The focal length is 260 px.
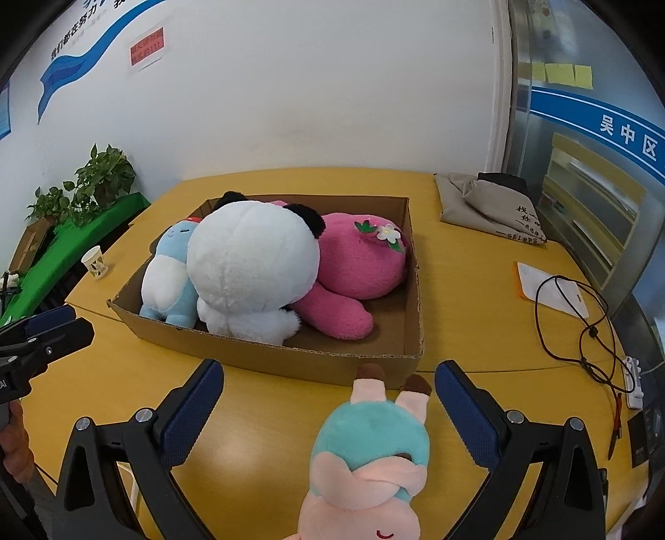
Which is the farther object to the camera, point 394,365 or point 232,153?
point 232,153

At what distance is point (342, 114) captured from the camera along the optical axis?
0.730m

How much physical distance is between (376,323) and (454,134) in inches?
30.74

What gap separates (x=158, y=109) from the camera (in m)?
0.719

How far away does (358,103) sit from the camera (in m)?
0.693

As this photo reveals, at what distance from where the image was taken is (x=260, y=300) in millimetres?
246

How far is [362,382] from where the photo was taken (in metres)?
0.204

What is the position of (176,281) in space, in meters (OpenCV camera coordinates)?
(-0.209, -0.006, 0.301)

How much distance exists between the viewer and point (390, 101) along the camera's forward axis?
26.34 inches

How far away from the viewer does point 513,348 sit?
294 millimetres

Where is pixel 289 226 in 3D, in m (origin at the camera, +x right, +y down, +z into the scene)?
(-0.041, -0.061, 0.252)

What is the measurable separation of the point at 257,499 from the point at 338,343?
21.9cm

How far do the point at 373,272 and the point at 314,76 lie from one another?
76.7 cm

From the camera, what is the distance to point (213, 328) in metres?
0.272

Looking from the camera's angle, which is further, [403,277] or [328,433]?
[403,277]

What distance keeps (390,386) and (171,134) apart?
3.982 ft

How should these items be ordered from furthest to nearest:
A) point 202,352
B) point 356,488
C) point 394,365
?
1. point 202,352
2. point 394,365
3. point 356,488

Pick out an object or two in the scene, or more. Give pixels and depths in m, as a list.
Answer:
- cardboard box (353, 366): 0.239 m
- teal-dressed doll (370, 453): 0.153 m
